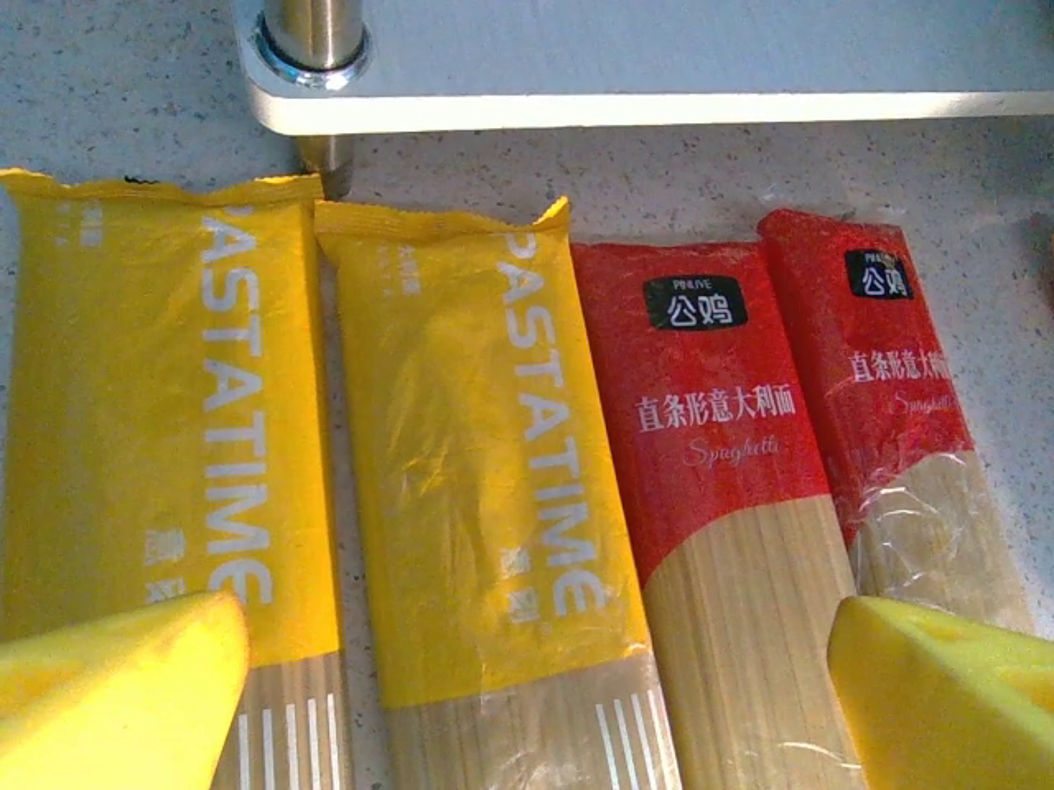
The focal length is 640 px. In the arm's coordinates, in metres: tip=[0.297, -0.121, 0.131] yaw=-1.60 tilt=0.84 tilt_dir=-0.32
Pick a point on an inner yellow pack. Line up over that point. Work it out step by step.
Inner yellow pack: pixel (503, 580)
Where the gripper would land: (430, 617)
Gap right in the image ≈ 0.021 m
Gap up in the image ≈ 0.011 m
Image right, in the arm's axes = (cos(yaw), sin(yaw)) = (cos(-1.60), sin(-1.60)) = (-0.029, -1.000)
Image up, in the arm's axes = (-sin(yaw), cos(yaw)) = (1.000, -0.029)
Move = gap right × image right + gap up × image up = 0.021 × (-0.029, -1.000) + 0.011 × (1.000, -0.029) = (0.010, -0.021) m
Goal = tip + move = (0.297, -0.121) + (0.010, -0.021) = (0.307, -0.142) m
Distance to move = √(0.010² + (-0.021)²) = 0.023 m
Lined up already (within 0.02 m)? 0.023 ≥ 0.02, so no
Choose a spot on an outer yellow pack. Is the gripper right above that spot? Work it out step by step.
Outer yellow pack: pixel (167, 445)
Where the gripper would land: (430, 617)
Gap right in the image ≈ -0.074 m
Gap up in the image ≈ 0.044 m
Image right, in the arm's axes = (cos(yaw), sin(yaw)) = (cos(-1.60), sin(-1.60)) = (-0.029, -1.000)
Image up, in the arm's axes = (-sin(yaw), cos(yaw)) = (1.000, -0.029)
Move = gap right × image right + gap up × image up = -0.074 × (-0.029, -1.000) + 0.044 × (1.000, -0.029) = (0.046, 0.073) m
Goal = tip + move = (0.297, -0.121) + (0.046, 0.073) = (0.343, -0.048) m
Distance to move = √(0.046² + 0.073²) = 0.086 m
Lined up (within 0.02 m)? 0.086 ≥ 0.02, so no
